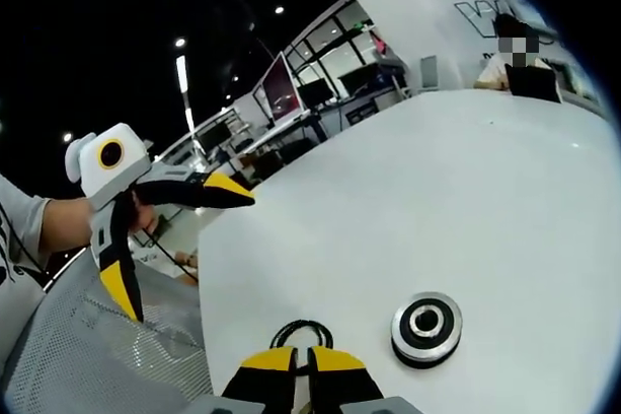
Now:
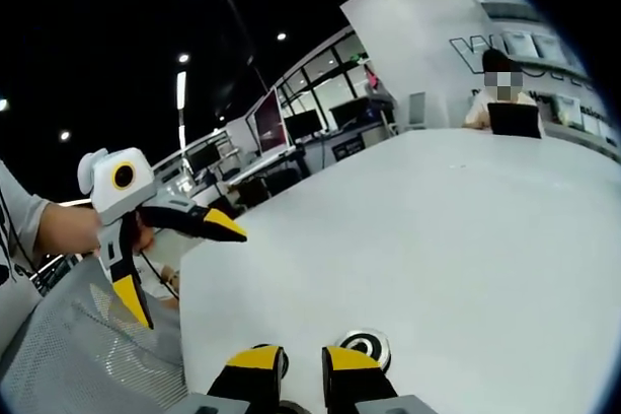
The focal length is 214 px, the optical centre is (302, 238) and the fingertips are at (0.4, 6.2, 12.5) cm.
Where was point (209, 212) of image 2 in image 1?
[209, 177]
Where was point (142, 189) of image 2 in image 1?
[133, 165]
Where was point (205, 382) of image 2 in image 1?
[223, 379]
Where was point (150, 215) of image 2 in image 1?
[147, 192]
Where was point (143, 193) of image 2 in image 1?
[135, 169]
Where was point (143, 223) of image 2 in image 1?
[140, 203]
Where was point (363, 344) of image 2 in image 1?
[431, 312]
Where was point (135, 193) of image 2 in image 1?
[125, 170]
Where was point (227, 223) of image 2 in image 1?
[230, 186]
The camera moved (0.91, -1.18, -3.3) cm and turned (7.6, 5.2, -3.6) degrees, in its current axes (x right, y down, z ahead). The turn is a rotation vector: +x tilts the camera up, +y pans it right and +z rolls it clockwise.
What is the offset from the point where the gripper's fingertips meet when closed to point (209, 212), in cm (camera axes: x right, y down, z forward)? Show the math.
Same point in image 1: (209, 177)
Lens distortion: too large to triangulate
Depth ≈ 20.1 cm
Right of the camera ≈ -9.5 cm
Down from the camera ≈ -2.7 cm
From the fingertips = (right, down, depth) − fingertips = (-9.5, -2.7, 20.1) − (0.4, 6.2, 12.5) = (-9.9, -8.9, 7.6) cm
Would closing now pinch that exact spot? no
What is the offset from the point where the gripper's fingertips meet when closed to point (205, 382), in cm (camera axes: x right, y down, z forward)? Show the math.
Same point in image 1: (223, 379)
Lens distortion: too large to triangulate
Depth ≈ 16.3 cm
Right of the camera ≈ -9.8 cm
Down from the camera ≈ 14.3 cm
From the fingertips = (right, down, depth) − fingertips = (-9.8, 14.3, 16.3) − (0.4, 6.2, 12.5) = (-10.2, 8.1, 3.8) cm
Would closing now pinch that exact spot? no
